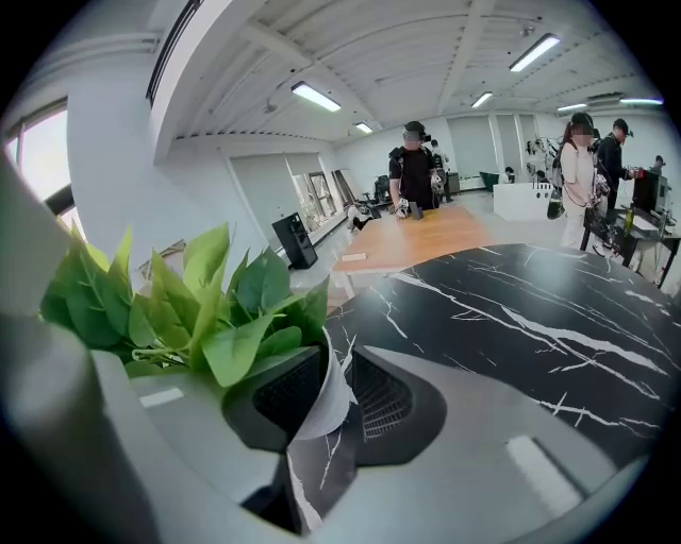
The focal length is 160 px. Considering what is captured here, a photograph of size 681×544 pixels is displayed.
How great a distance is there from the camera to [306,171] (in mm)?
4320

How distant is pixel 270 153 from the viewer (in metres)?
3.06

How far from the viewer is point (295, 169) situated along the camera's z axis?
3.89 metres

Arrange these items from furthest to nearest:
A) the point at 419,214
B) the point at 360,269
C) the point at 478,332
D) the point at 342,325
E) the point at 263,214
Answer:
the point at 263,214 → the point at 419,214 → the point at 360,269 → the point at 342,325 → the point at 478,332

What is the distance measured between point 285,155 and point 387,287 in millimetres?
4685

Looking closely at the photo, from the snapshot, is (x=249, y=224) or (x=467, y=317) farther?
(x=249, y=224)

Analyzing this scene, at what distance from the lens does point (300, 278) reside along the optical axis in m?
2.93

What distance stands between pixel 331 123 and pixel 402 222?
3.94 m

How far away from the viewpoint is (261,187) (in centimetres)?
296.0

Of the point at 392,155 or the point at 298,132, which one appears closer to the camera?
the point at 392,155

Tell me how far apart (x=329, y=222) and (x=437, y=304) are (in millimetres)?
4901

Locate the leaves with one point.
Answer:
(192, 309)

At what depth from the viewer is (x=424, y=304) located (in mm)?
230

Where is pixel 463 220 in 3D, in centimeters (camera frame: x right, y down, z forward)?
(94.5, -37.5, 103.0)

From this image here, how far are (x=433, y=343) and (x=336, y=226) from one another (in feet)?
17.35

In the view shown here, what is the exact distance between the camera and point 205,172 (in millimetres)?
1879

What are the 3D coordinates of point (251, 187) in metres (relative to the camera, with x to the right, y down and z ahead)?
(-1.754, -1.622, 2.745)

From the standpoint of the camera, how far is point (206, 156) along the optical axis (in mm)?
1830
